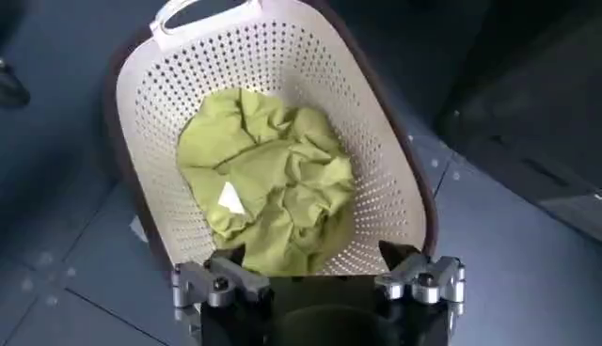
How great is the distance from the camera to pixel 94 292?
1.636 ft

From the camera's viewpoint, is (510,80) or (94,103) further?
(94,103)

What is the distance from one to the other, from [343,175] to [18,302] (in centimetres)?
54.5

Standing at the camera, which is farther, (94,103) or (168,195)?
(94,103)

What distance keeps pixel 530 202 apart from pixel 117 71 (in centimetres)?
71.1

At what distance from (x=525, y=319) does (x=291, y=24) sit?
63.0 cm

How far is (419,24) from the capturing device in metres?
0.667

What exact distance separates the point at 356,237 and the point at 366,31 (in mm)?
433

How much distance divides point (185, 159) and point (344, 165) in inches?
10.23

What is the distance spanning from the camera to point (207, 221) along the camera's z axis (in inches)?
19.47

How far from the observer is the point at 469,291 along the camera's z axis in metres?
0.549

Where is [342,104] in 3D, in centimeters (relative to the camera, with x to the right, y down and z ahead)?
(6.0, -10.6, 45.6)

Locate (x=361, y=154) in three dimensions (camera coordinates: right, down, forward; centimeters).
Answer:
(8.8, -3.3, 45.7)

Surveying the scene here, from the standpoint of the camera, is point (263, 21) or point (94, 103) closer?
point (263, 21)

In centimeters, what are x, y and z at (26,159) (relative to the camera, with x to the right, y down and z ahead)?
(-47.1, -3.0, 52.7)

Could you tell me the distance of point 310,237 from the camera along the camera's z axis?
483 mm

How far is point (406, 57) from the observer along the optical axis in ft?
2.119

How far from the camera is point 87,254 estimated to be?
0.509 m

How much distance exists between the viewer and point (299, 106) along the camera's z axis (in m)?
0.551

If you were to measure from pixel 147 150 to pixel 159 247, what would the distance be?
0.506ft

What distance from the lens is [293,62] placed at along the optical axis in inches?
19.31
